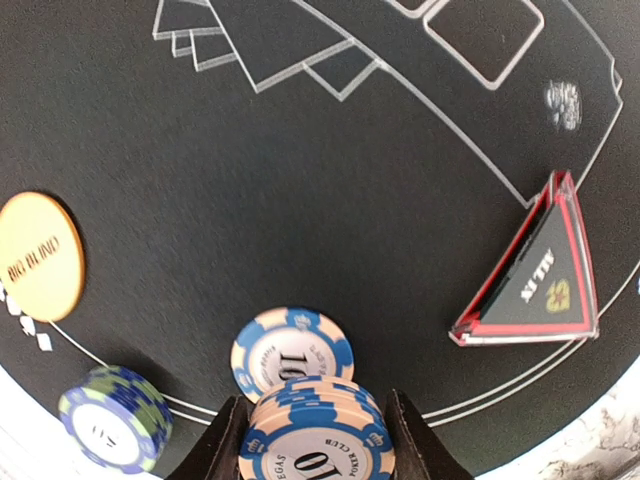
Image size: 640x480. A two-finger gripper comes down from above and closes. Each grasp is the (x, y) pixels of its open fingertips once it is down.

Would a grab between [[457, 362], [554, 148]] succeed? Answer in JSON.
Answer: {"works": true}

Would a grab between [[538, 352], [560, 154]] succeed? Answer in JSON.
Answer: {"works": true}

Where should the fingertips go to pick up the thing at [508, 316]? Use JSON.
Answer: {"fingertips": [[503, 366], [569, 148]]}

